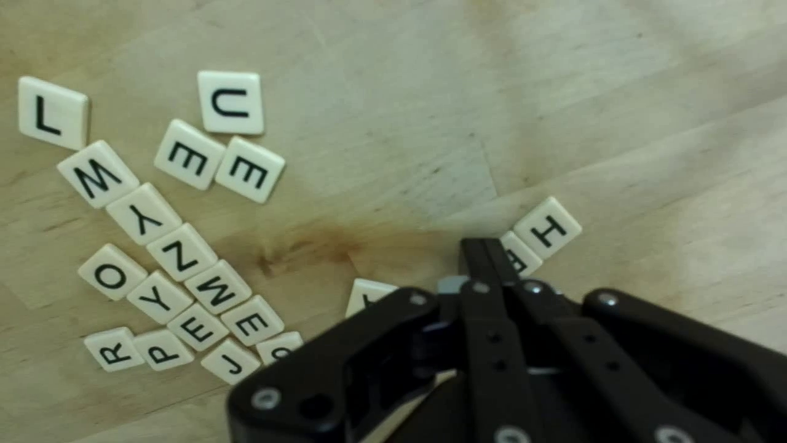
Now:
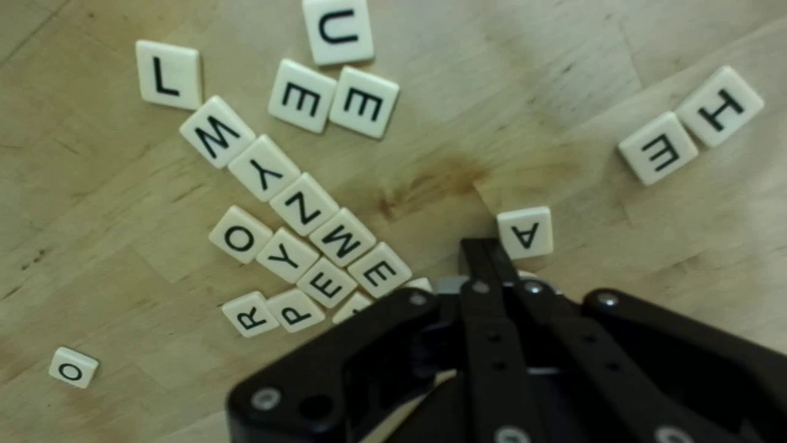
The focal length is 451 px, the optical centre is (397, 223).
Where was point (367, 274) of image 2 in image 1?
[240, 324]
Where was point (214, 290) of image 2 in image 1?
[77, 322]
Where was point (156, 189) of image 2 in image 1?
[25, 217]
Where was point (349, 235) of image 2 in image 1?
[225, 286]
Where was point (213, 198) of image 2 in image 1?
[87, 234]
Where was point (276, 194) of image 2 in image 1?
[154, 239]
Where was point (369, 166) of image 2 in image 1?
[251, 225]
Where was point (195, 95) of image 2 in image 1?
[79, 137]
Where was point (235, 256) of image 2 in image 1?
[104, 292]
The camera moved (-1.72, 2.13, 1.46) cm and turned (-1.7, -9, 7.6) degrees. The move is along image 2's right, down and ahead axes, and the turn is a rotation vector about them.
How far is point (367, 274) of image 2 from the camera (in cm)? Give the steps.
Match in image 1: (240, 324)
Lens distortion: small
Without the rotation = (240, 324) rotated by (1.7, 9, -7.6) degrees = (329, 321)
Parallax in y = 321 − 274 = 47 px
Pixels from centre = 321 − 223 = 98 px
Depth = (focal length × move down − pixels from centre × move ahead) ÷ parallax = (451 × 2.13 − 98 × 1.46) ÷ 47 = (960.63 − 143.08) ÷ 47 = 817.55 ÷ 47 = 17.4 cm
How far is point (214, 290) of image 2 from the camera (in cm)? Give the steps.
Match in image 1: (77, 322)
Lens distortion: small
Without the rotation = (77, 322) rotated by (1.7, 9, -7.6) degrees = (188, 333)
Parallax in y = 333 − 290 = 43 px
Pixels from centre = 333 − 223 = 110 px
Depth = (focal length × move down − pixels from centre × move ahead) ÷ parallax = (451 × 2.13 − 110 × 1.46) ÷ 43 = (960.63 − 160.6) ÷ 43 = 800.03 ÷ 43 = 18.6 cm
